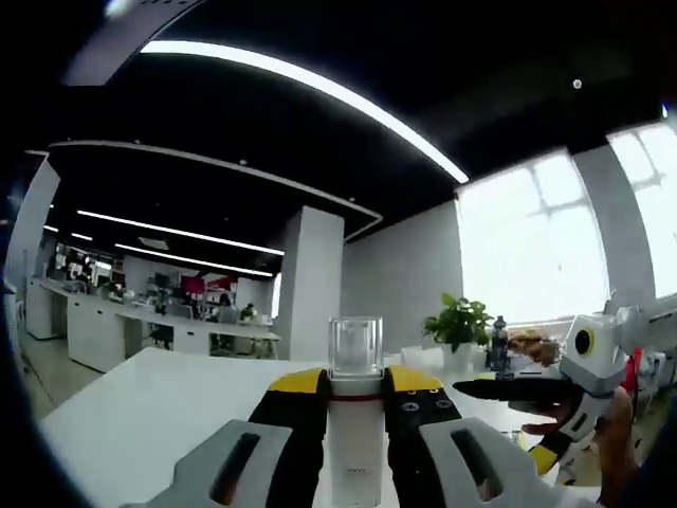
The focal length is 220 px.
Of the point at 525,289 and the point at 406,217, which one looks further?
the point at 406,217

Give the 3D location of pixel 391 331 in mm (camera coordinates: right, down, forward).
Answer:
(611, 922, 3099)

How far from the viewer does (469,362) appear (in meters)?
0.842

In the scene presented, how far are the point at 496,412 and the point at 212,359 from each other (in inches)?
41.81

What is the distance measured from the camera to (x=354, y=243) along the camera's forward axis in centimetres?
431.3

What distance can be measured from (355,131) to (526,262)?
222.8 centimetres

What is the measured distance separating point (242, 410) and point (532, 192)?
285.3cm

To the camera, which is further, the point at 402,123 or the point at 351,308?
the point at 351,308

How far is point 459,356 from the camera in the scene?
0.856 m

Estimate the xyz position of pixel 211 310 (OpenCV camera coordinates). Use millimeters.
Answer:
(-2769, 859, 3817)

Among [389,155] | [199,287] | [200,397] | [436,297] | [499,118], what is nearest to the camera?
[200,397]

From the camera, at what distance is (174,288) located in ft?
12.107

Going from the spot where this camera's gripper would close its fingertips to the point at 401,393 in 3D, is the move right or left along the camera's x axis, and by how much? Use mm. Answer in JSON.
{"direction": "right", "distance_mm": 24}

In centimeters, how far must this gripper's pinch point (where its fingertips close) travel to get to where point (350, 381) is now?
2.8

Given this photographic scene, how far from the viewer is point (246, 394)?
50.9 cm

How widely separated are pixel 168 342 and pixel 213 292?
2.359 meters

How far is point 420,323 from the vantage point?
107.30 inches

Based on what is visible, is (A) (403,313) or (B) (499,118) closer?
(B) (499,118)

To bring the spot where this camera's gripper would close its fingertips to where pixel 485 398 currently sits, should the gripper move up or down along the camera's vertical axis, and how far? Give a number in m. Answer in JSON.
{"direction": "down", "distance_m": 0.088}

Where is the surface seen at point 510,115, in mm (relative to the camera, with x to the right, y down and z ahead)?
(1648, -1554, 1440)

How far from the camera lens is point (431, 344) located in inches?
99.00

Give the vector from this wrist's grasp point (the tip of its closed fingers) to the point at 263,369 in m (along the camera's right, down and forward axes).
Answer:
(-0.349, 0.370, 0.684)

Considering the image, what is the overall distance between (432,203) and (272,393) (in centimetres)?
317.9

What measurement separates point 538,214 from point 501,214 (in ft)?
1.525

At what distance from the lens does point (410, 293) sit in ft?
9.696

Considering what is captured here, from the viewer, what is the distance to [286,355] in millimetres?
2738

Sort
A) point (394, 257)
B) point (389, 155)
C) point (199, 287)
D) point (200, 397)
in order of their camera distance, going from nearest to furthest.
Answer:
point (200, 397) → point (389, 155) → point (394, 257) → point (199, 287)
